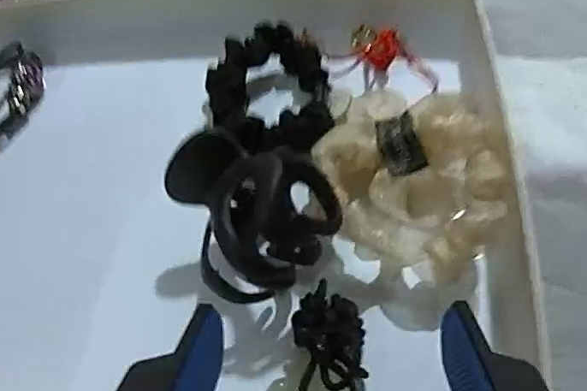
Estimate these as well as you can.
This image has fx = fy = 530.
### After rotating this photo by 180 degrees, is the black hair clip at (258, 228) to the left or right of the cream scrunchie? Format: JSON
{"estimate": "right"}

### To shove the cream scrunchie toward the middle of the image, which side of it do you press on, right or left? Format: JSON
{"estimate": "right"}

